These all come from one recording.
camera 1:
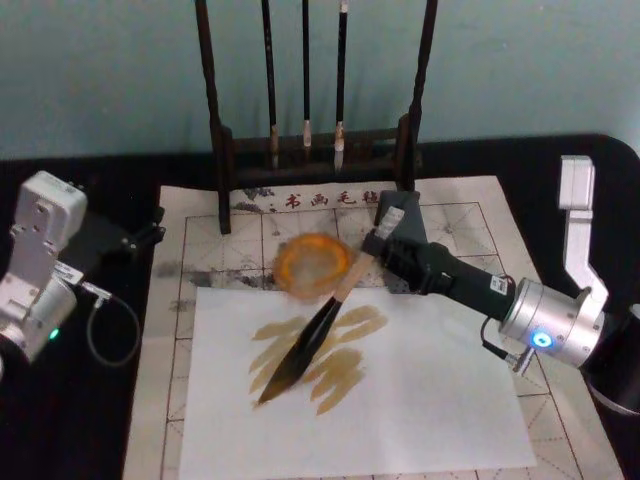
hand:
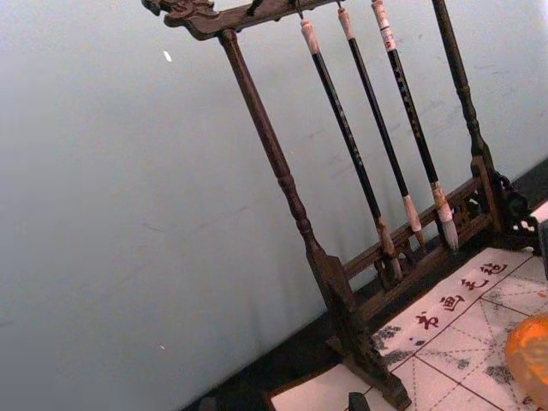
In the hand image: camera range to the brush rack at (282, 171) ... 22 cm.
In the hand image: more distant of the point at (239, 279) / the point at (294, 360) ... The point at (239, 279).
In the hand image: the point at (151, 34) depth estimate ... 33 cm.
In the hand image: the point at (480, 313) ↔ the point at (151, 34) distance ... 38 cm.
